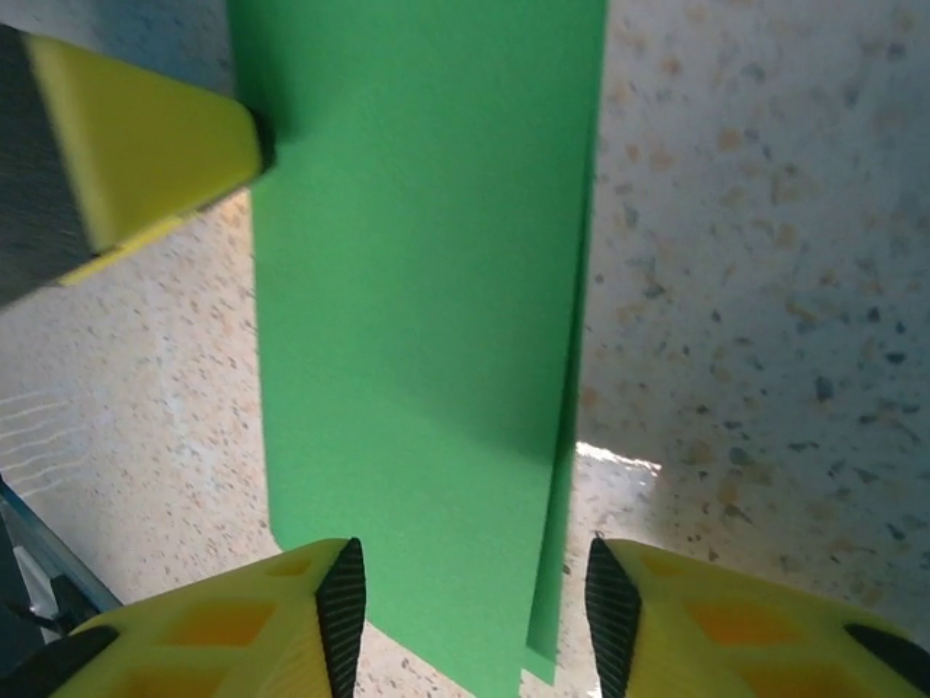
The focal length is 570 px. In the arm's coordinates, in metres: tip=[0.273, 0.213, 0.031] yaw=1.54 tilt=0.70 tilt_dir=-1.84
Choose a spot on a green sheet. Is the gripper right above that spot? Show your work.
Green sheet: pixel (417, 210)
Going straight down, the gripper lands at: (553, 502)
Gap right in the image ~ -0.033 m
Gap up in the image ~ 0.055 m
Image right, in the arm's axes = (cos(yaw), sin(yaw)) = (cos(1.54), sin(1.54)) = (0.031, 1.000)
Image up, in the arm's axes = (-sin(yaw), cos(yaw)) = (-1.000, 0.031)
Move = gap right * image right + gap up * image up = -0.033 * (0.031, 1.000) + 0.055 * (-1.000, 0.031) = (-0.056, -0.031) m
Goal = tip + move = (0.273, 0.213) + (-0.056, -0.031) = (0.217, 0.182) m
Distance to move = sqrt((-0.056)**2 + (-0.031)**2) = 0.064 m
Lined up (within 0.02 m)? 0.064 >= 0.02, so no
